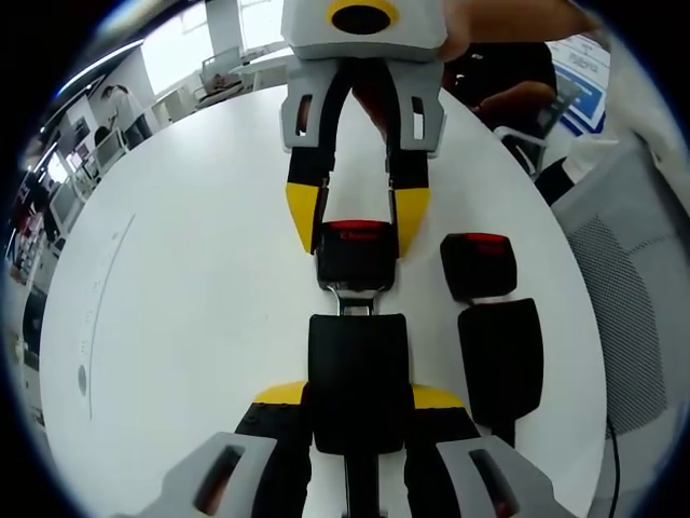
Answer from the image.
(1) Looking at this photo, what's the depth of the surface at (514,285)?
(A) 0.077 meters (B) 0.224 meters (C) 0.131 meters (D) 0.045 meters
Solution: C
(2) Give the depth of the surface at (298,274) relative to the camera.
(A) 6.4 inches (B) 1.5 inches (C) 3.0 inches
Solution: A
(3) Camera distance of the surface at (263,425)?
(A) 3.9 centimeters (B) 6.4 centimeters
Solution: B
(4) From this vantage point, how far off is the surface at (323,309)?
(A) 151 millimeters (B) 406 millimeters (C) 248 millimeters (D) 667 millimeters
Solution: A
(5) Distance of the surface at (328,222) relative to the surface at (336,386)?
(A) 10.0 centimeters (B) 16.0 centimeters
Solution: A
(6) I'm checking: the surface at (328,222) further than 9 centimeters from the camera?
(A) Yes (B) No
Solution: A
